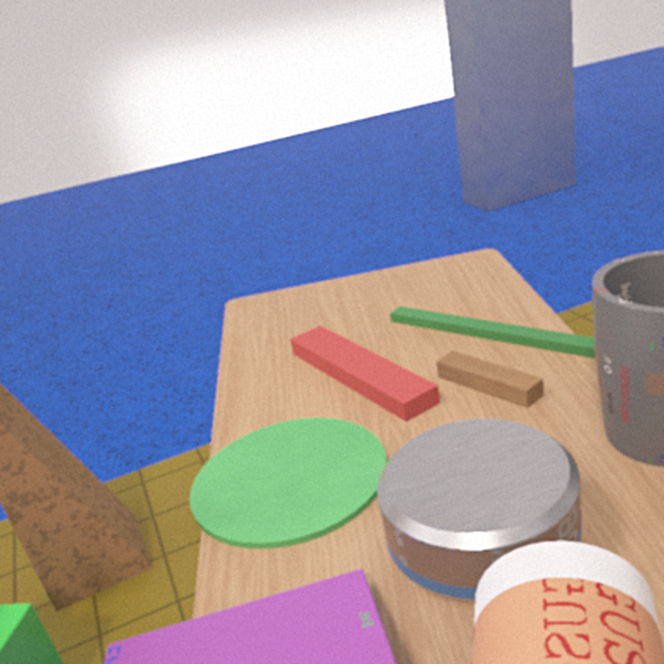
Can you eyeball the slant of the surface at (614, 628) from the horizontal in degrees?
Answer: 27 deg
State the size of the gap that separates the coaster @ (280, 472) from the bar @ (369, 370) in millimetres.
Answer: 22 millimeters
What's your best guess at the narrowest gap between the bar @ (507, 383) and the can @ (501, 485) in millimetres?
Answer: 59 millimeters
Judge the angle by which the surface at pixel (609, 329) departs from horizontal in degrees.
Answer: 89 deg
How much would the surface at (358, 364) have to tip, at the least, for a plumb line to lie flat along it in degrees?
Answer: 90 deg
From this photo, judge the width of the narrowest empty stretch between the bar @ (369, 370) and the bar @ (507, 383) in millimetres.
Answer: 19 millimeters
